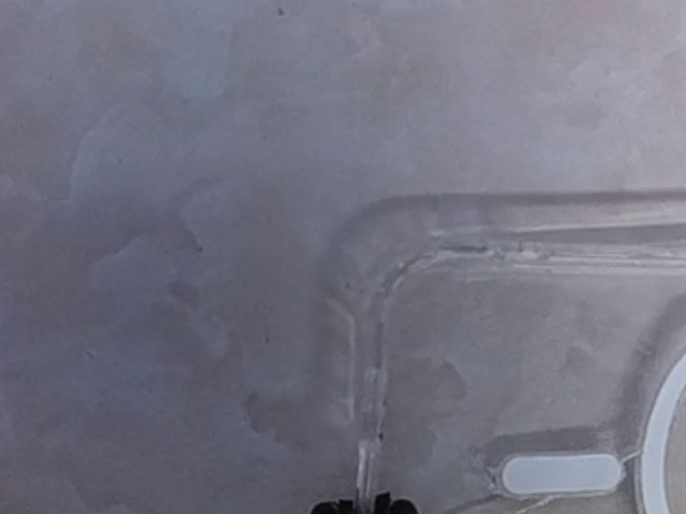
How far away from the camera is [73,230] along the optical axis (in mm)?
109

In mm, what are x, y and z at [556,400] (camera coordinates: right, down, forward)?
(37, 26, 111)

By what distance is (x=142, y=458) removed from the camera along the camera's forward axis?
102 mm

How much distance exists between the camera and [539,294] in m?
0.115

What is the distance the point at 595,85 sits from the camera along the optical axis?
0.125 meters

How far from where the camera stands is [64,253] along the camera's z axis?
0.108 m

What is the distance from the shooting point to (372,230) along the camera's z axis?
11.4 cm

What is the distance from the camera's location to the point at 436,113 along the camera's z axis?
4.73 inches

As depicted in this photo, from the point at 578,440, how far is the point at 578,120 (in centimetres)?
6.1

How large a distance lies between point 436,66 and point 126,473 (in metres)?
0.093

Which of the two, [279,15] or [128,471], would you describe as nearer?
[128,471]

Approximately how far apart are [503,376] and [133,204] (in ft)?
0.231

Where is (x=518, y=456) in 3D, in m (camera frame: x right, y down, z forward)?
(0.030, 0.035, 0.108)

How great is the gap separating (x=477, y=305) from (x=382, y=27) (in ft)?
0.185

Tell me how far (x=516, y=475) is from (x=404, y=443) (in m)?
0.021

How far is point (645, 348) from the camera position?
11.4cm

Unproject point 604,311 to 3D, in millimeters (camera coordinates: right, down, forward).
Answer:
(48, 11, 115)

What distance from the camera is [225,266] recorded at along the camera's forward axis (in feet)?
0.362
